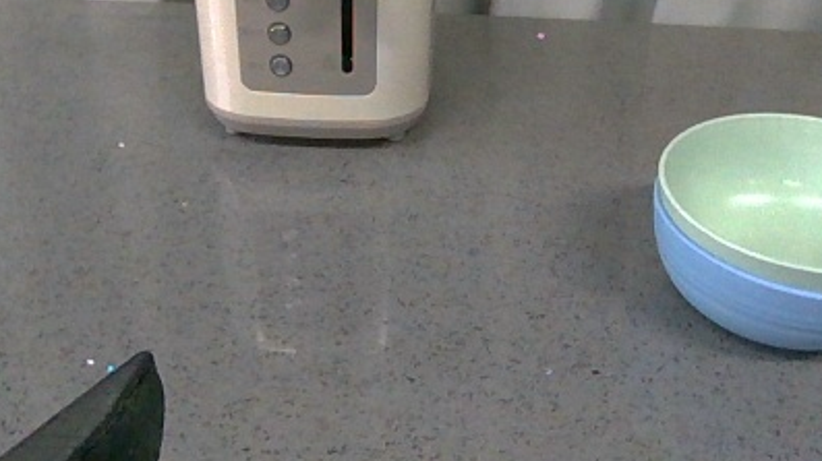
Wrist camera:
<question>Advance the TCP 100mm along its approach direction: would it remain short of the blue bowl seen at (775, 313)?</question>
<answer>Yep</answer>
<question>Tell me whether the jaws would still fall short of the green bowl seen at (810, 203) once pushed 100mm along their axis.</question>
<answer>Yep</answer>
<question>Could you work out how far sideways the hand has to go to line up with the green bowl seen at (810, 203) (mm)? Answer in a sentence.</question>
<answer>Lining my fingers up with the green bowl seen at (810, 203) takes a sideways move of 203mm right.</answer>
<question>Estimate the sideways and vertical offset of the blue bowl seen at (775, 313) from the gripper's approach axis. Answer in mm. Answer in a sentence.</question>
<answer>To center the blue bowl seen at (775, 313) on the tool axis, the gripper moves 145mm right and 148mm down.</answer>
